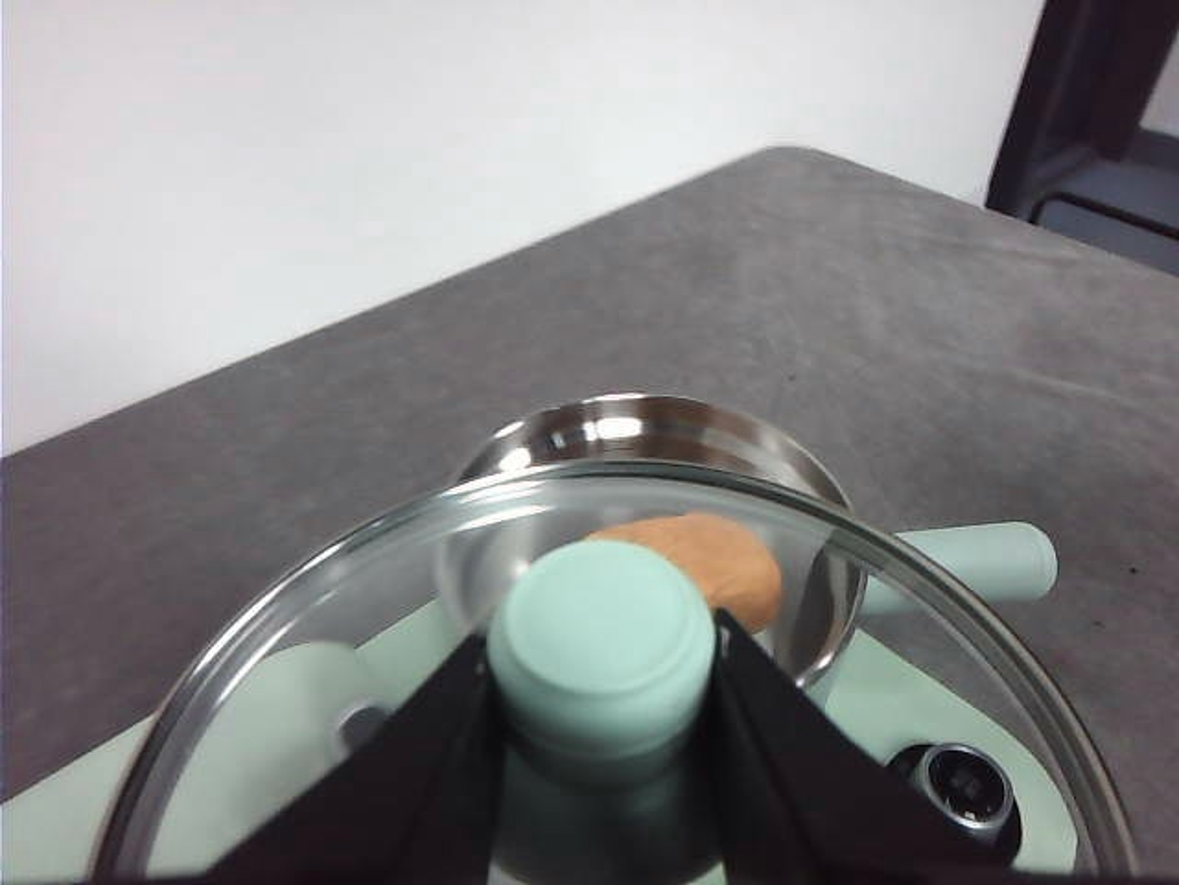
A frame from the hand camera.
[request] Using the mint-green knob @ column 603, row 637 as the baseline, is the lid @ column 334, row 646 closer to the camera or farther from it?
[reply] farther
[request] relative to the lid @ column 334, row 646, is the mint-green knob @ column 603, row 637 left or right in the picture?
[reply] right
[request] Looking at this image, is the mint-green knob @ column 603, row 637 too wide for a gripper whose fingers open to 0.55 inches?
[reply] yes
